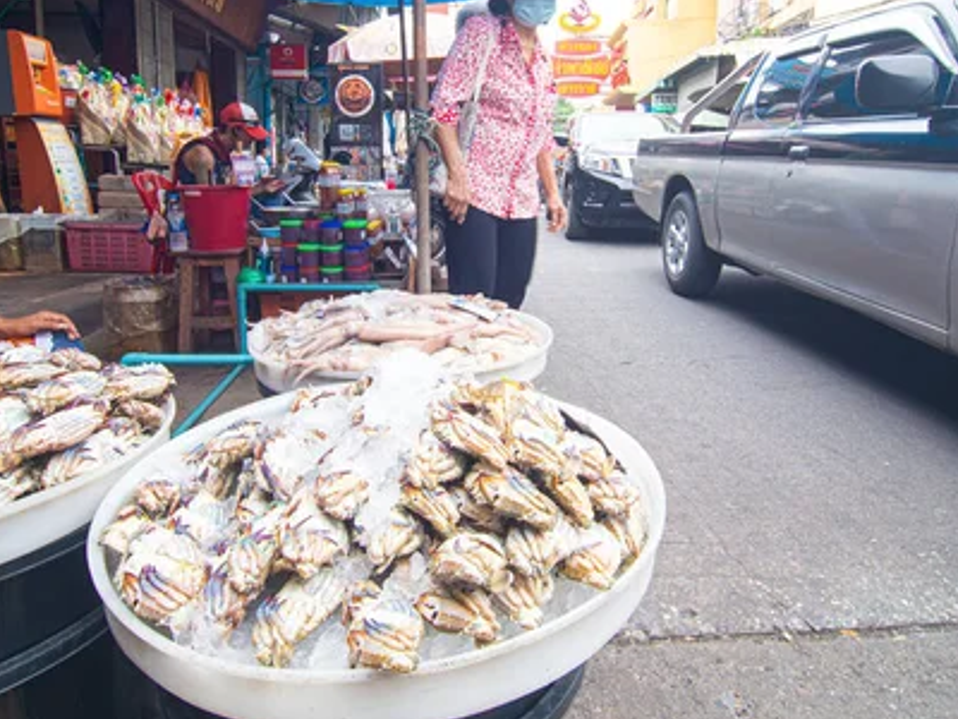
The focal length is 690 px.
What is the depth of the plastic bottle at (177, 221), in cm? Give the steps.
Endpoints: (174, 191), (178, 251)
Physical size ≈ 33.9 cm
Size in the image = sqrt((178 - 174)^2 + (251 - 191)^2) = 60 px
Distance from the camera = focal length * physical size / size in the image = 690 * 33.9 / 60 = 389.9 cm
